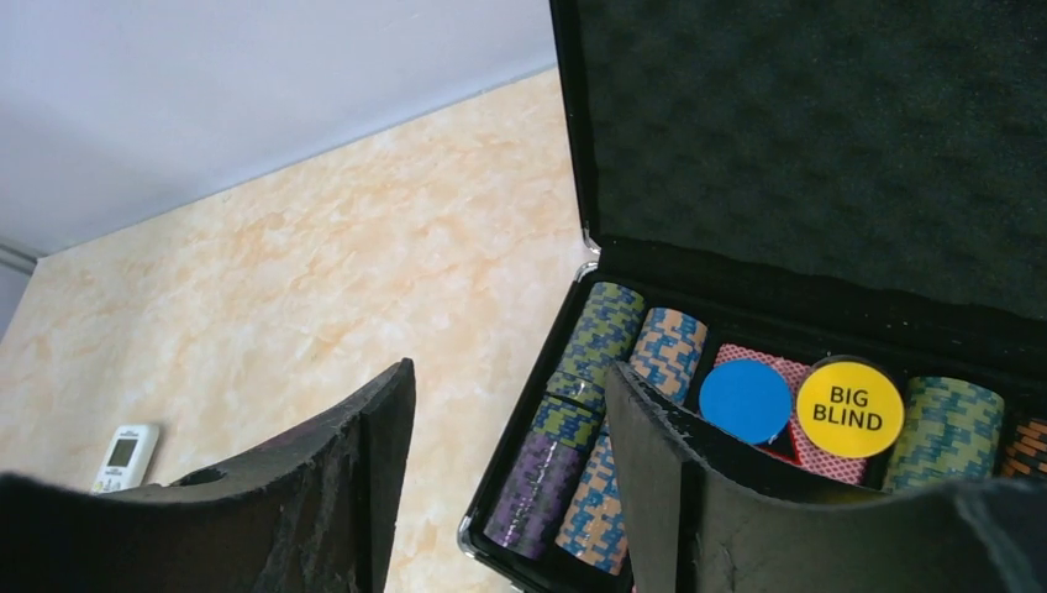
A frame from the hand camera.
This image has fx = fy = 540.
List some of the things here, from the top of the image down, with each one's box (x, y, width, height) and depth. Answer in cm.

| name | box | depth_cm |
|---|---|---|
| black poker chip case | [458, 0, 589, 593] | 29.3 |
| poker chip | [554, 308, 153, 266] | 31.9 |
| blue round button | [699, 360, 94, 85] | 31.0 |
| yellow big blind button | [796, 361, 108, 97] | 28.0 |
| poker chip | [883, 377, 121, 115] | 25.1 |
| white remote control | [91, 424, 68, 69] | 49.5 |

